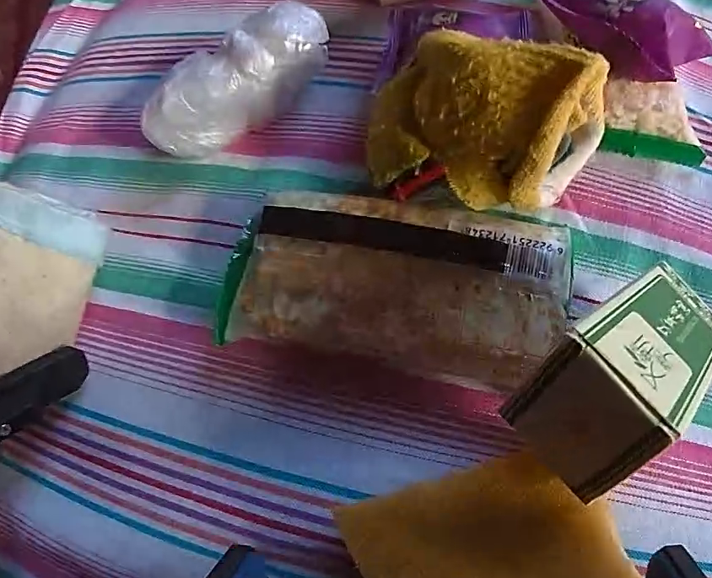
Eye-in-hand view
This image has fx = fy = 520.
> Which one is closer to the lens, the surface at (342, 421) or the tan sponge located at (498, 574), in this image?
the tan sponge located at (498, 574)
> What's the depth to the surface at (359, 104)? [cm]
around 19.7 centimetres
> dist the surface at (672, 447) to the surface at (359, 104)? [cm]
around 16.8 centimetres
